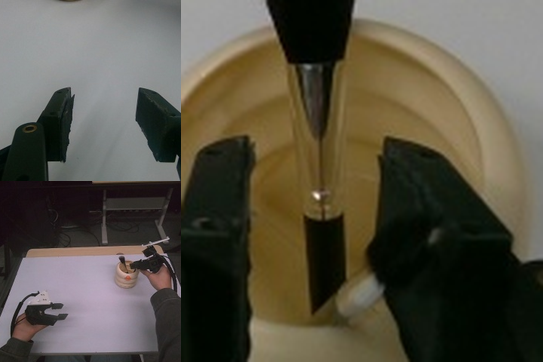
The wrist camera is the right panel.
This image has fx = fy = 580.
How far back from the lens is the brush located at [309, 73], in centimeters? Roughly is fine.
about 15 cm

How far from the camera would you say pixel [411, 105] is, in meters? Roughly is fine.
about 0.17 m

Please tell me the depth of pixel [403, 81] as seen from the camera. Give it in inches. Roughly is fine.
about 7 in

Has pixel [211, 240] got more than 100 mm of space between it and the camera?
no

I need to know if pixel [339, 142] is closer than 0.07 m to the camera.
no

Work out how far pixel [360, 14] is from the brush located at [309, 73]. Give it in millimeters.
about 143 mm

